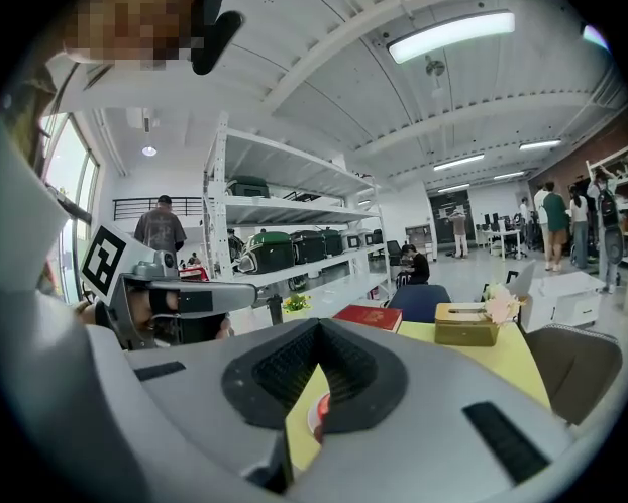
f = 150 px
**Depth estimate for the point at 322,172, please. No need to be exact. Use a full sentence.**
The distance between the lens and the point at 322,172 is 1.4 m.

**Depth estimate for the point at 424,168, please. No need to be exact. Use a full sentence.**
The distance between the lens and the point at 424,168 is 3.4 m.

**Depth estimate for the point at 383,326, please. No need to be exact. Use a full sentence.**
The distance between the lens and the point at 383,326 is 0.5 m.

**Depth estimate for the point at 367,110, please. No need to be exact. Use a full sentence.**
The distance between the lens and the point at 367,110 is 1.6 m.

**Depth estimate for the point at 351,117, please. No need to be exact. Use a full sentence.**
The distance between the lens and the point at 351,117 is 1.8 m.

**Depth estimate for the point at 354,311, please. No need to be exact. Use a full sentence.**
The distance between the lens and the point at 354,311 is 0.7 m.

